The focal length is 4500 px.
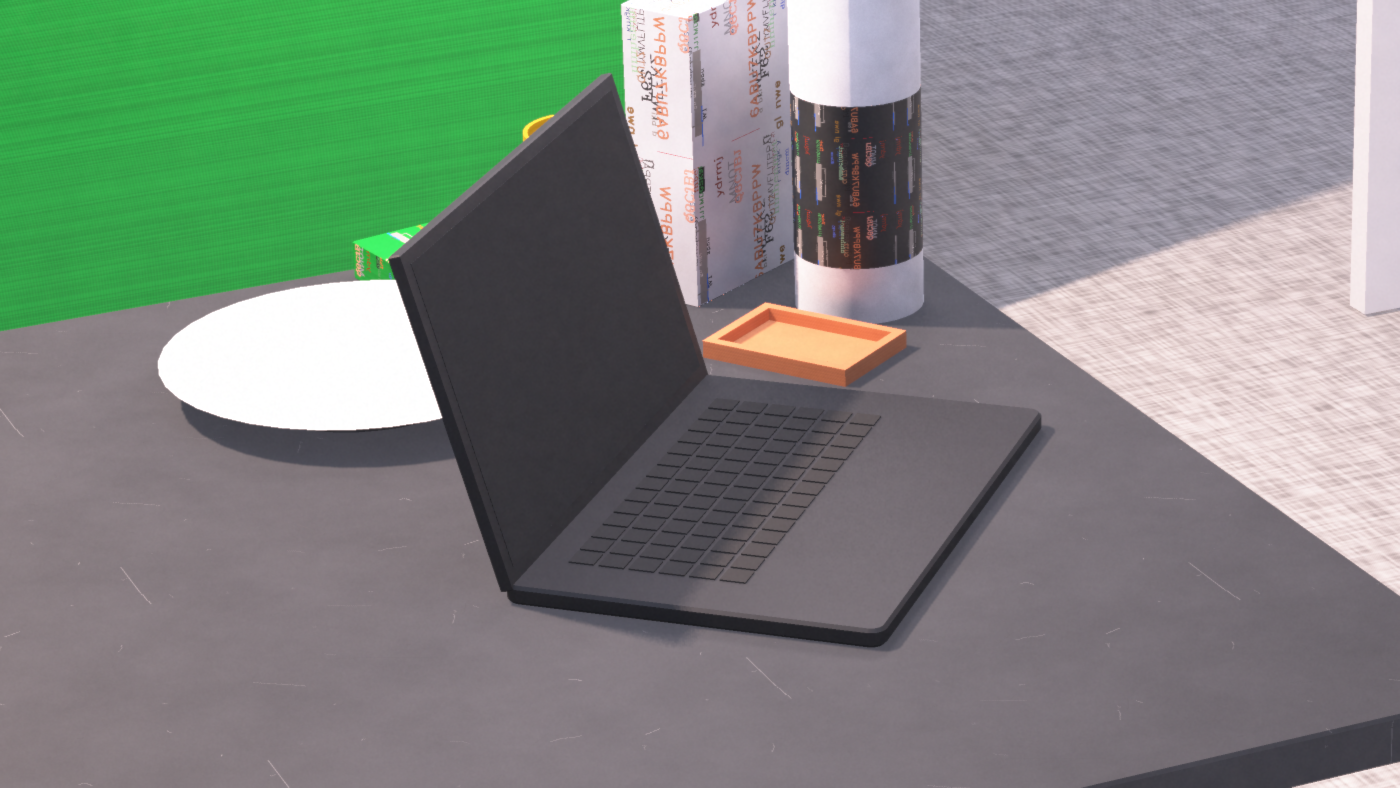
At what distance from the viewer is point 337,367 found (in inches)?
117.56

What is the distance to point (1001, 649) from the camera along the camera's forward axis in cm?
256.3

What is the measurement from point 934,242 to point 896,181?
6.686 feet

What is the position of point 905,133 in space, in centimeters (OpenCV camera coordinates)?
(13.7, -17.4, 300.1)

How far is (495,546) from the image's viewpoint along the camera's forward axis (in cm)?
262.9

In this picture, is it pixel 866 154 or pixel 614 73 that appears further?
pixel 614 73

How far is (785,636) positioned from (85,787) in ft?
1.36

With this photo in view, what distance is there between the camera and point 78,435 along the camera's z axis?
2902mm

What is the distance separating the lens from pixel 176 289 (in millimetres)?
3503

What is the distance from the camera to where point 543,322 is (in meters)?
2.73

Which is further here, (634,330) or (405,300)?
(634,330)

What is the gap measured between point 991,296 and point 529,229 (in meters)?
2.19

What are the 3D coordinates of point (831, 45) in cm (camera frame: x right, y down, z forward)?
(8.7, -23.0, 296.7)

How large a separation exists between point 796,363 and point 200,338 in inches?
15.73

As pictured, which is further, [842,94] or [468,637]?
[842,94]

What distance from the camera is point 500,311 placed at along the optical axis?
2679 mm

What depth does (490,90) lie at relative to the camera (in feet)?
11.65

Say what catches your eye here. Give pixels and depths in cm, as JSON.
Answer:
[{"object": "plate", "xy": [306, 361], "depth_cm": 299.8}, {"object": "box", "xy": [713, 134], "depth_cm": 304.9}]
